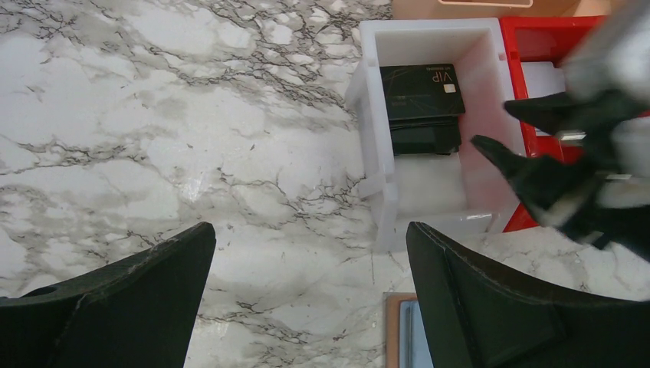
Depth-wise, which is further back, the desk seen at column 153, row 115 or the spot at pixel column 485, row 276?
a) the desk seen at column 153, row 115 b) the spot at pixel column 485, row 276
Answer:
a) the desk seen at column 153, row 115
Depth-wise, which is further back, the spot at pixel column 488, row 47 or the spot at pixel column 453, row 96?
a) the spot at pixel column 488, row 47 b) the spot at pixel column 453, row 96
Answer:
b) the spot at pixel column 453, row 96
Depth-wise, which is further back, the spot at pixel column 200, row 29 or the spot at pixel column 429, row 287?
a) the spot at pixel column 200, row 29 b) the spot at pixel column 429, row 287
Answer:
a) the spot at pixel column 200, row 29
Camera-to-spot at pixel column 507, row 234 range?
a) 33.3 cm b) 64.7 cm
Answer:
a) 33.3 cm
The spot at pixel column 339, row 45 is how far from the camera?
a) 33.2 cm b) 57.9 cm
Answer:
a) 33.2 cm
